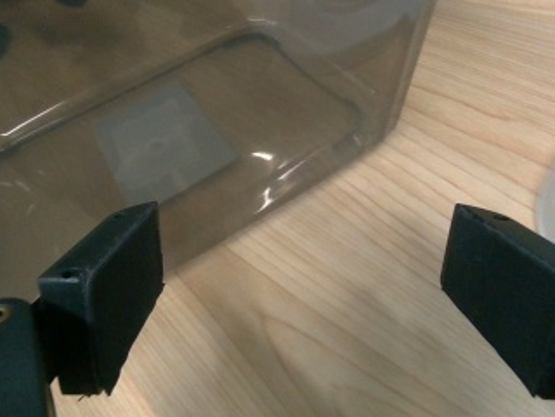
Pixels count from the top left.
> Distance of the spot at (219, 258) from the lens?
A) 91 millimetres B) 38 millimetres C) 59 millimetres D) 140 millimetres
D
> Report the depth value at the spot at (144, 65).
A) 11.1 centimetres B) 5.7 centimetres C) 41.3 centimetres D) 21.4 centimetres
D
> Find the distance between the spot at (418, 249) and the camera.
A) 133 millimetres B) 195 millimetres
A
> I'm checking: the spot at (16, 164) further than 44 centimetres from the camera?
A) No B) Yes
A
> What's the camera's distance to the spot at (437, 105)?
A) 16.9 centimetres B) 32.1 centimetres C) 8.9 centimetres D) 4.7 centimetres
A
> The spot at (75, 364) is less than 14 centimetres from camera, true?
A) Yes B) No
A
